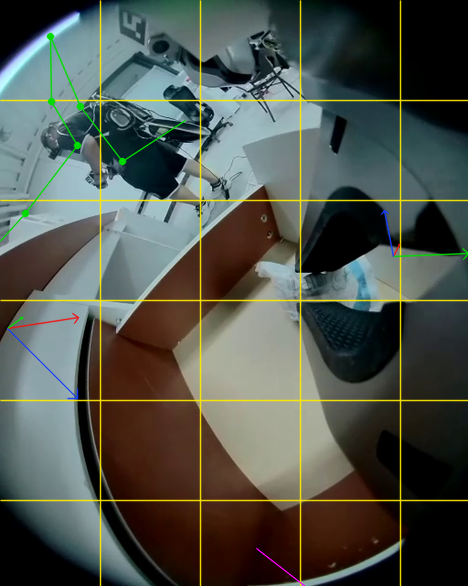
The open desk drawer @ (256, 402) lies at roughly 13 cm from the camera.
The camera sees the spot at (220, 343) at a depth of 18 cm.
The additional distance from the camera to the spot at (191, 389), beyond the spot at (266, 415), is 5 cm.
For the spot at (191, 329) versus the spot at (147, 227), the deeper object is the spot at (147, 227).
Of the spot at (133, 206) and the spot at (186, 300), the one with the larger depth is the spot at (133, 206).
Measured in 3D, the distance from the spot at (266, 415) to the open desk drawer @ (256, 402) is 2 cm.
